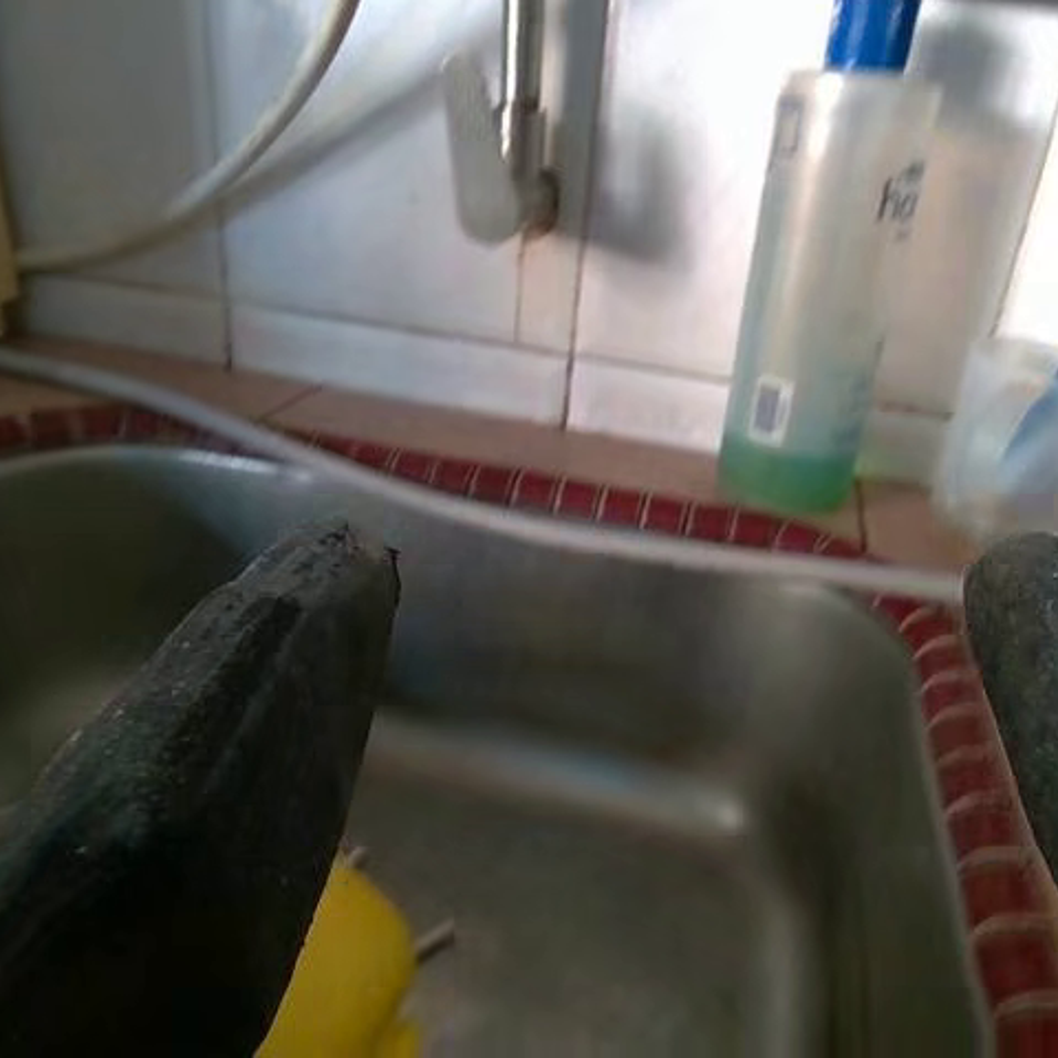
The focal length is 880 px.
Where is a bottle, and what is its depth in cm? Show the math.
Location: (843, 192)
Edge pixels: (757, 237), (902, 266)
Apparent size = sqrt((902 - 757)^2 + (266 - 237)^2) = 148 px
Physical size: about 5.9 cm
Depth = focal length * physical size / apparent size = 880 * 5.9 / 148 = 35.1 cm
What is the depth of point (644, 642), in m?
0.392
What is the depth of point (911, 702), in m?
0.297
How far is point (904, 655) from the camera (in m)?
0.315
